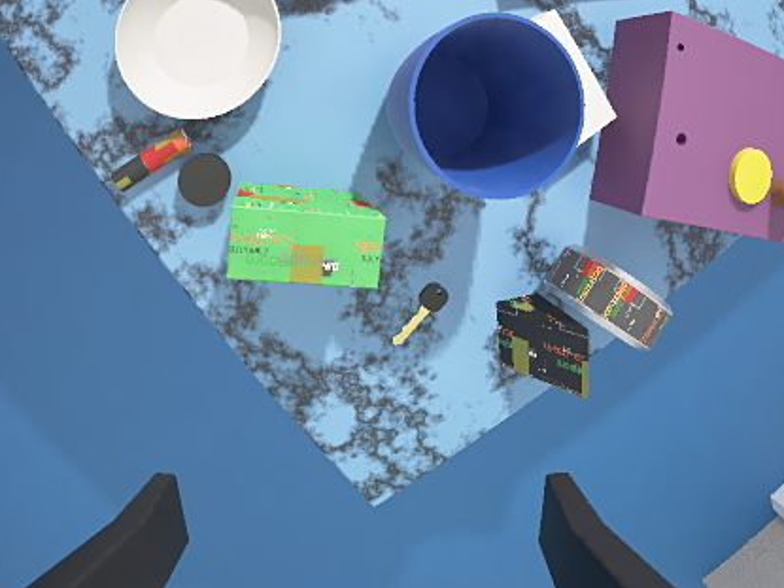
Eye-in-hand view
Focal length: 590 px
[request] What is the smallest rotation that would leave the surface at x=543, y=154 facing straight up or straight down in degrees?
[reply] 87°
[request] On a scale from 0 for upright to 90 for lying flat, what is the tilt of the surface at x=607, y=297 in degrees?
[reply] 52°
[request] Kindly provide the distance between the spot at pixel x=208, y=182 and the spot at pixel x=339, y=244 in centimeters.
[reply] 11 centimeters
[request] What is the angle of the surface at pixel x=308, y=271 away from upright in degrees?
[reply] 90°
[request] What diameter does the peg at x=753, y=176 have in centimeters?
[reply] 4 centimeters
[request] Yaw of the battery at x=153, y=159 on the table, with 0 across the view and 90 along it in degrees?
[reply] 28°
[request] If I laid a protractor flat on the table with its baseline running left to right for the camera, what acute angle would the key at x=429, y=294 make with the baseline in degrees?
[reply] 48°
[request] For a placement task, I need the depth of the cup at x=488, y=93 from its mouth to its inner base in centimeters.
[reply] 10 centimeters
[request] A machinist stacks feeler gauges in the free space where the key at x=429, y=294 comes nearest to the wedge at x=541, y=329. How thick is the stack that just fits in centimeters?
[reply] 4 centimeters
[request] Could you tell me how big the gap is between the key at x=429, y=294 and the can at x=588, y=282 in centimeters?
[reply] 6 centimeters
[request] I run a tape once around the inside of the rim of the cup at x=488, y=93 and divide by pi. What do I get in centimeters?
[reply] 8 centimeters
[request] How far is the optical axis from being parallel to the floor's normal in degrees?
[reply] 21°
